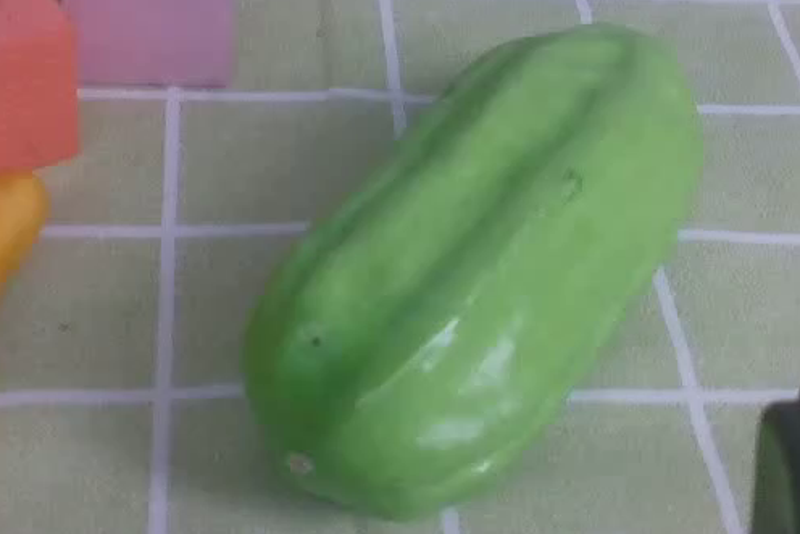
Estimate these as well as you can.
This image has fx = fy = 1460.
- lens-to-gourd at pixel column 475, row 275 distance: 22.4 cm
- the gourd at pixel column 475, row 275 breadth: 4.8 cm
